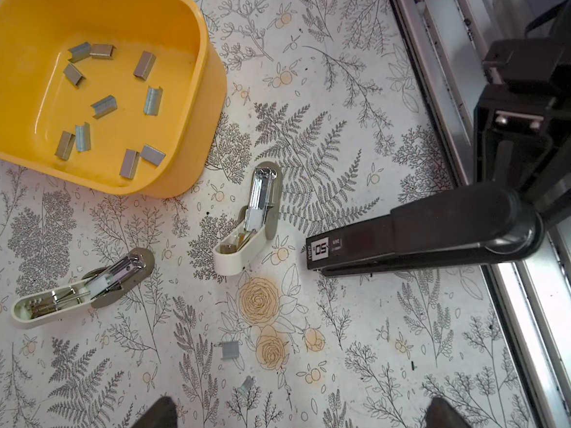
depth of the yellow tray at (x=210, y=93): 28.2 centimeters
required lateral move for the yellow tray at (x=210, y=93): Left
